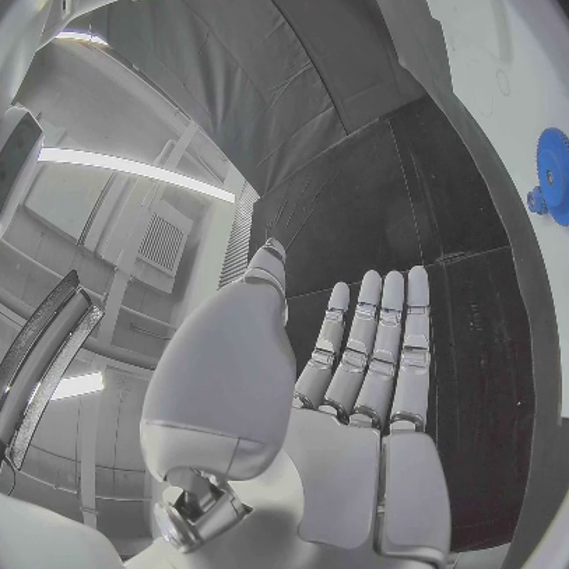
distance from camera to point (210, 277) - 166.9 cm
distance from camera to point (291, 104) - 86.4 cm
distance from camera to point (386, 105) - 71.9 cm
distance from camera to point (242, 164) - 118.3 cm
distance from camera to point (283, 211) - 108.1 cm
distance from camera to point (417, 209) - 59.1 cm
